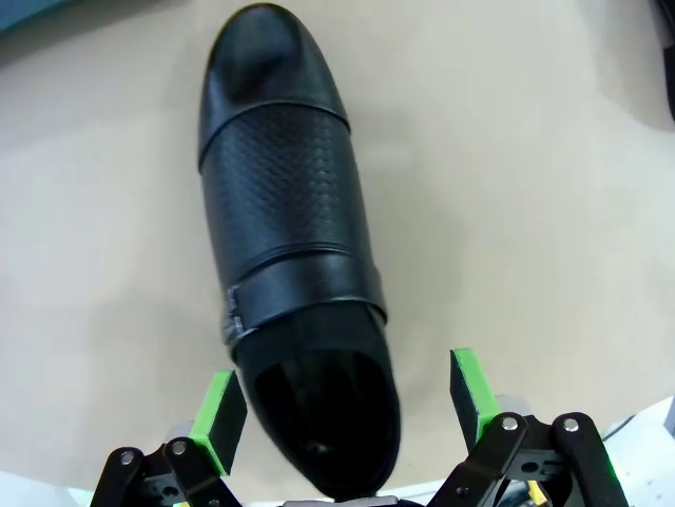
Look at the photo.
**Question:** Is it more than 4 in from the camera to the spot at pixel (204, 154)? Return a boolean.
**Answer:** true

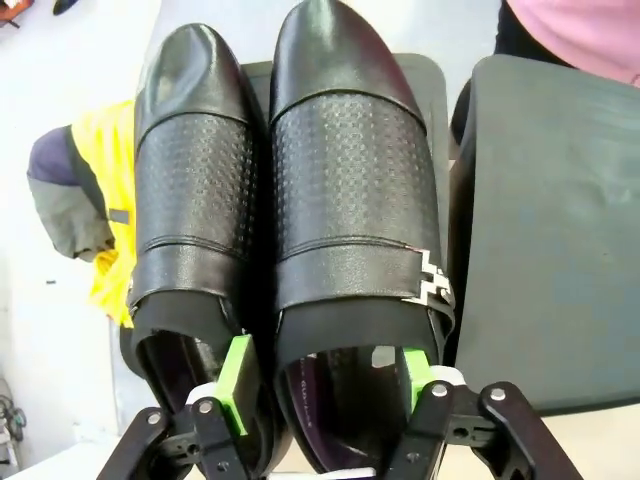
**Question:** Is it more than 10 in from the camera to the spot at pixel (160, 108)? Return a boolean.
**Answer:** false

